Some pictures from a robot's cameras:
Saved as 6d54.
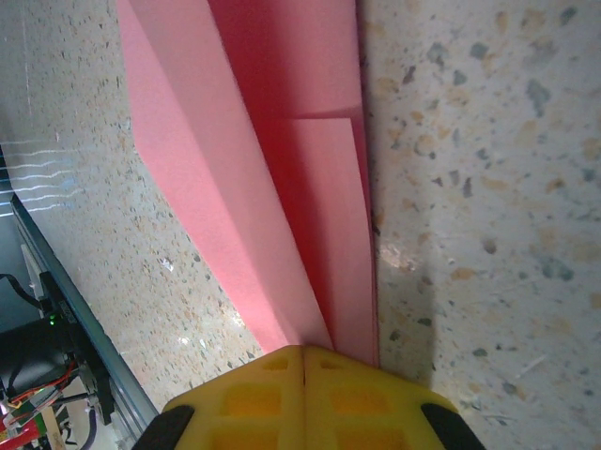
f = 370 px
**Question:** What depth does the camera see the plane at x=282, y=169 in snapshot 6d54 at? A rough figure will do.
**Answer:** 79 mm

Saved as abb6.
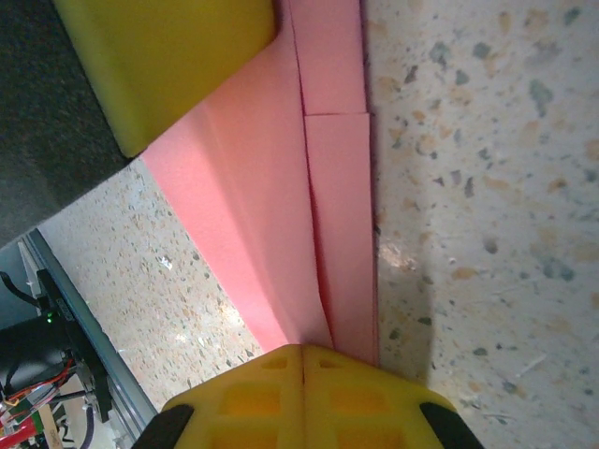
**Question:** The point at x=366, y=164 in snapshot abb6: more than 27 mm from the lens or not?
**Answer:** Yes

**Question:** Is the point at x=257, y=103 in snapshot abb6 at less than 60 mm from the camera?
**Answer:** No

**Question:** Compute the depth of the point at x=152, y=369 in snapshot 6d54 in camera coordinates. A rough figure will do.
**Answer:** 208 mm

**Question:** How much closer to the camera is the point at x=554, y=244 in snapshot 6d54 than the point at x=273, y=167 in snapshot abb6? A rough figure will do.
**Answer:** 34 mm

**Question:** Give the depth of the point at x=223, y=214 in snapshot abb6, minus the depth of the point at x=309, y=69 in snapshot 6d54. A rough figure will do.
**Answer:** 36 mm

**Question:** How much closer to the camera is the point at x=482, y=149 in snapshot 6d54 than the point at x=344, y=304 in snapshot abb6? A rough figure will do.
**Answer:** 27 mm

